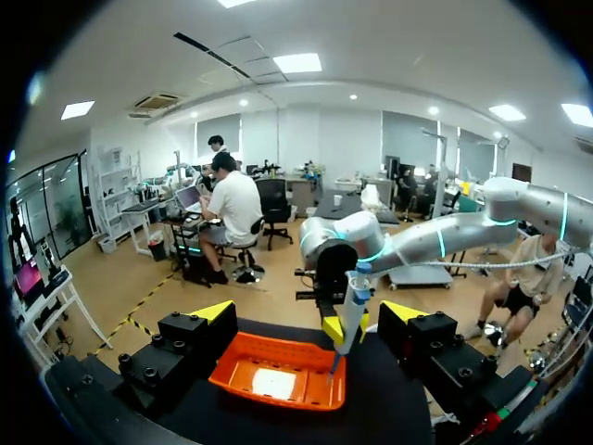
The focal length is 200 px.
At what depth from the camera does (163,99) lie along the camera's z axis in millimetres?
2198

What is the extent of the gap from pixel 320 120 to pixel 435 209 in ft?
12.08

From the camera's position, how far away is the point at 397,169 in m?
4.28

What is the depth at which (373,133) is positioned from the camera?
4.29 metres

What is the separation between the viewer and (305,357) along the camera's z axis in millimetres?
413

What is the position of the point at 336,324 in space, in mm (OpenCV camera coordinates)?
(42, 124, 243)

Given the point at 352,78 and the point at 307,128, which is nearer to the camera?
the point at 352,78

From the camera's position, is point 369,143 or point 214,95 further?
point 369,143

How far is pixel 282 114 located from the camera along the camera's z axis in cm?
439.2

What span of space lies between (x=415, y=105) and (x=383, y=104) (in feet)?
2.49

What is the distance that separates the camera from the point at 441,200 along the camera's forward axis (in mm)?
1753

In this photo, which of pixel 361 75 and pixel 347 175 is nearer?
pixel 361 75

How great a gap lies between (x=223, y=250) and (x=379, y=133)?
440.5 cm

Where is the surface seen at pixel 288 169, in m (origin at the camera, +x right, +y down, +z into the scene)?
(-0.421, -1.560, 4.738)

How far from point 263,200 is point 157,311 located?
2.17 meters

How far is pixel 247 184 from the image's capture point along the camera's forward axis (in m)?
1.66

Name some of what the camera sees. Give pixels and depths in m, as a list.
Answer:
- pipette (353,311): 0.220 m
- bin (278,376): 0.391 m

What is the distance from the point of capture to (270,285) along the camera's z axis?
1.95 meters
